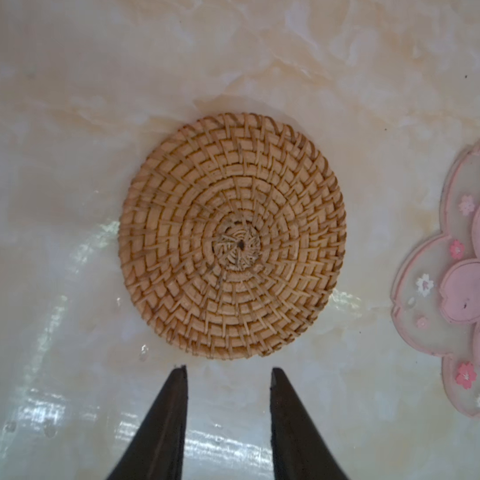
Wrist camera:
the rattan coaster near (232, 235) camera distance:
5.4 in
the rattan coaster near (232, 235) real width:
4.2 in
